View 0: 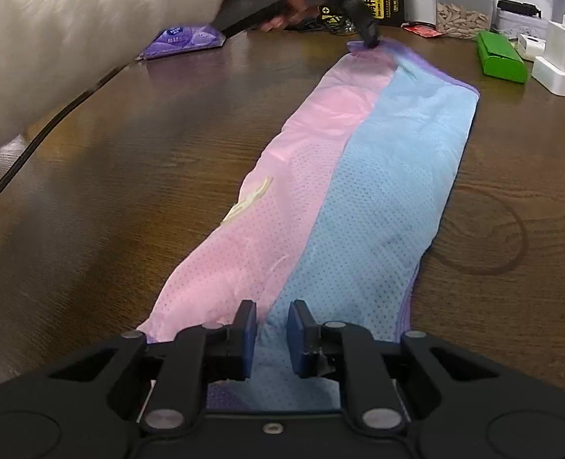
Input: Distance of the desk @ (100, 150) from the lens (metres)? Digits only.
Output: 0.317
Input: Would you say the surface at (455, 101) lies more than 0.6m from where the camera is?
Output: No.
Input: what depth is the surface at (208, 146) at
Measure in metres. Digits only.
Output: 0.293
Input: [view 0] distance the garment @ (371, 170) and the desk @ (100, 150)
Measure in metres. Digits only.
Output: 0.249
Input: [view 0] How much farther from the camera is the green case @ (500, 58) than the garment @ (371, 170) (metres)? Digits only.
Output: 0.133
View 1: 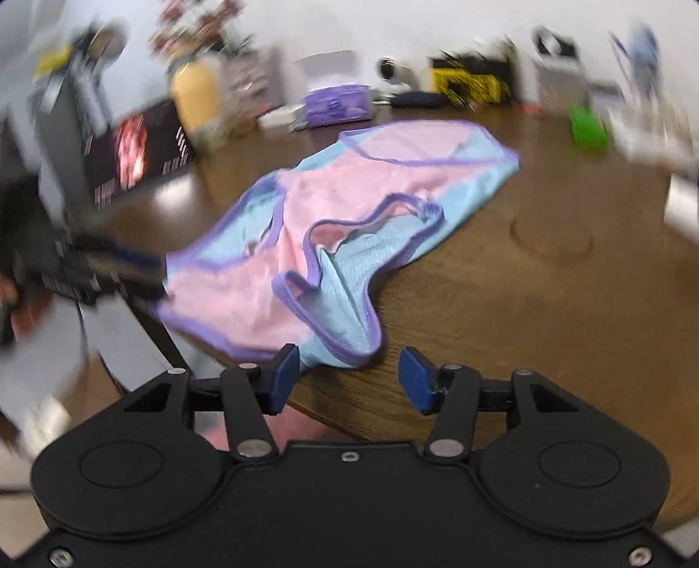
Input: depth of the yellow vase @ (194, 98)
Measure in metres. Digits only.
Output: 0.713
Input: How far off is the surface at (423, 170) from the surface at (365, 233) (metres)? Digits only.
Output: 0.138
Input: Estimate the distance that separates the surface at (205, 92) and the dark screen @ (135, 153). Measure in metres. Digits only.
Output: 0.267
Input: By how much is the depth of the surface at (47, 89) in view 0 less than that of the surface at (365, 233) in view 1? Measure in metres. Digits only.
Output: 0.078
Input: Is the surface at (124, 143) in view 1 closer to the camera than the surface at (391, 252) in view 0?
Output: No.
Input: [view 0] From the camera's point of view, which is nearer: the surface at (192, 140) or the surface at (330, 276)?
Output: surface at (330, 276)
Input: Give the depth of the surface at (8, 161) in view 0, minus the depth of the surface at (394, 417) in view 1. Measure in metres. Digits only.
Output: 0.189
